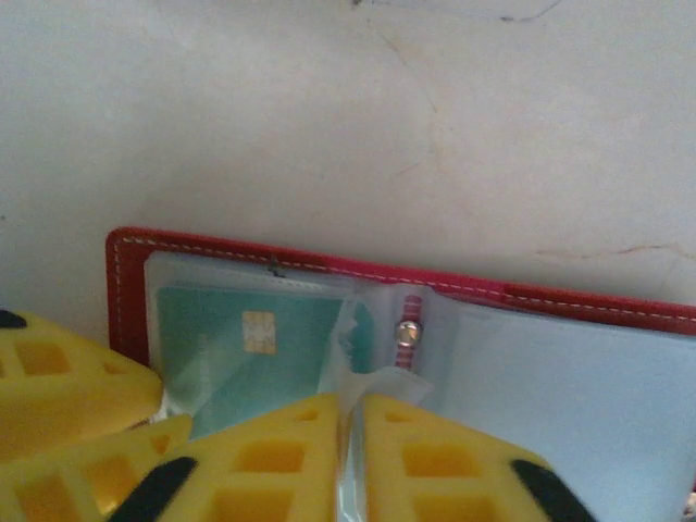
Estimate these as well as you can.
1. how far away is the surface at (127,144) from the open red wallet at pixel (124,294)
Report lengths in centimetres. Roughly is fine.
~4 centimetres
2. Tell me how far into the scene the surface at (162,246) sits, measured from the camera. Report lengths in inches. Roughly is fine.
~4 inches
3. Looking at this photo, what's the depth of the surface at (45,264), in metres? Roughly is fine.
~0.11 metres
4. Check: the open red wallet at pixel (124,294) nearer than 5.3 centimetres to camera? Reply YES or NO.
NO
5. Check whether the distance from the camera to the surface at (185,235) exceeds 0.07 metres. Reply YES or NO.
YES
